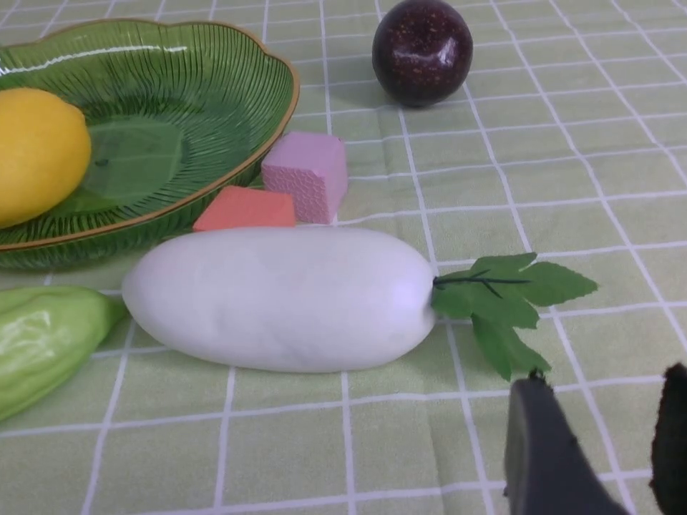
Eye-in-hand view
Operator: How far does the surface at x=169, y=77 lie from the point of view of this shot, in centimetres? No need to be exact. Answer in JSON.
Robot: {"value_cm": 46}
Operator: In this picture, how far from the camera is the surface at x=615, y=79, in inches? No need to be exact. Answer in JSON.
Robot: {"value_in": 17}
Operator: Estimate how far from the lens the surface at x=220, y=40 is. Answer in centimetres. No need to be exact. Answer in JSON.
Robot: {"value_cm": 44}
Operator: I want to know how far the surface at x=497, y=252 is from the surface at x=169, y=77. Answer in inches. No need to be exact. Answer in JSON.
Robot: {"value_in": 11}
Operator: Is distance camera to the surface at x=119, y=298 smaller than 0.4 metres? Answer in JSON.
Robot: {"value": true}
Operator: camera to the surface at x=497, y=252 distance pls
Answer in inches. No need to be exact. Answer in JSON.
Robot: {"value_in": 13}
